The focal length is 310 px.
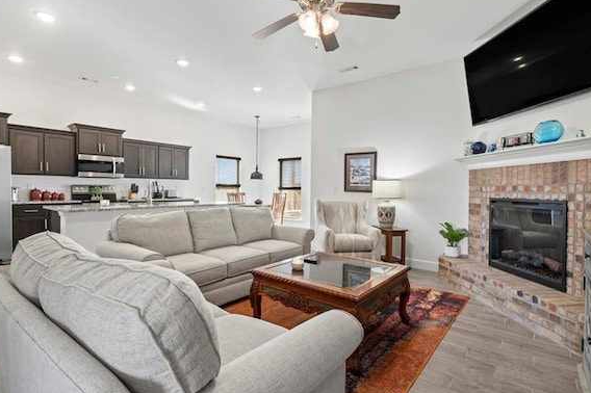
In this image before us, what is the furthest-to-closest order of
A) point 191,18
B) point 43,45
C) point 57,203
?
point 57,203 > point 43,45 > point 191,18

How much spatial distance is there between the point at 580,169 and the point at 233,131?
24.9ft

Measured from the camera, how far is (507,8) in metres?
3.03

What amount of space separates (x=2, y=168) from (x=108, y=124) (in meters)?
2.05

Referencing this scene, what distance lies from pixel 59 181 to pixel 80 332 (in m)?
6.14

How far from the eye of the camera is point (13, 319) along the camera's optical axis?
988mm

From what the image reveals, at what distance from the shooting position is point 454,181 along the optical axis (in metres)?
4.17

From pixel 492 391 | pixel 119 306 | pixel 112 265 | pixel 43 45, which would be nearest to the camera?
pixel 119 306

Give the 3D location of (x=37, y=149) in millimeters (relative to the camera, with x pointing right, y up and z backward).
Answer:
(-4239, 782, -5229)

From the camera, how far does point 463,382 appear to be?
1.87 metres

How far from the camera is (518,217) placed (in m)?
3.18

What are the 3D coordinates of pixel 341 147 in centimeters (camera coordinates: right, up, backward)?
(81, 85, -537)

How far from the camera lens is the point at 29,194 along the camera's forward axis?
17.6 ft

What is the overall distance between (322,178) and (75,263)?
15.7 ft

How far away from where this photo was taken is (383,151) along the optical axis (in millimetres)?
4873

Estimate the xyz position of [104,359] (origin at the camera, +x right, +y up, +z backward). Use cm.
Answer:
(-46, -39, -77)

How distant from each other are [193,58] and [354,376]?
4.25 m

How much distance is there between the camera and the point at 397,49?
388 centimetres

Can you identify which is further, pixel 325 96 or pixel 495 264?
pixel 325 96

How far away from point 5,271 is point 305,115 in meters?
6.05

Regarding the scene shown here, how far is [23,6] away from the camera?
3.17 metres

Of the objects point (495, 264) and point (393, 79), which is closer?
point (495, 264)
